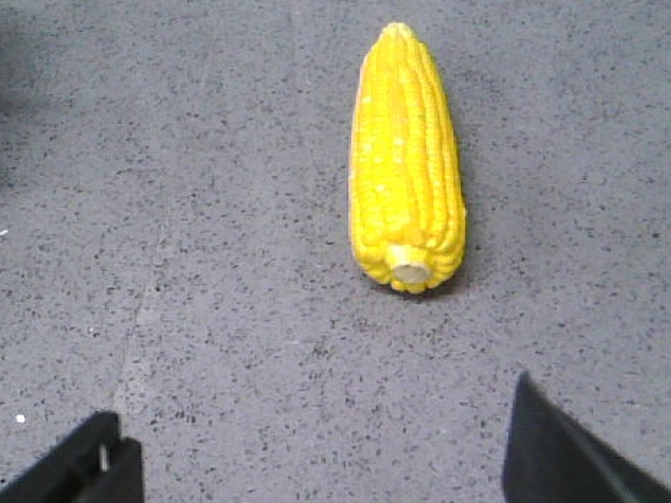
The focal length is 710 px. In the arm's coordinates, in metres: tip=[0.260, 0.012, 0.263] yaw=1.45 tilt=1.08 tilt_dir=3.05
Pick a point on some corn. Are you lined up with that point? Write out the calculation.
Corn: at (403, 182)
Going straight down, the gripper lands: below the image
Offset right in the image ≈ 0.033 m
Offset up in the image ≈ 0.170 m
Image right, in the arm's axes = (cos(yaw), sin(yaw)) = (cos(1.45), sin(1.45)) = (0.121, 0.993)
Image up, in the arm's axes = (-sin(yaw), cos(yaw)) = (-0.993, 0.121)
Move = offset right · image right + offset up · image up = 0.033 · (0.121, 0.993) + 0.170 · (-0.993, 0.121) = (-0.165, 0.053) m
Target = tip + move = (0.260, 0.012) + (-0.165, 0.053) = (0.095, 0.065) m
Length of the move = √((-0.165)² + 0.053²) = 0.173 m
Lined up (within 0.02 m)? 0.173 ≥ 0.02, so no
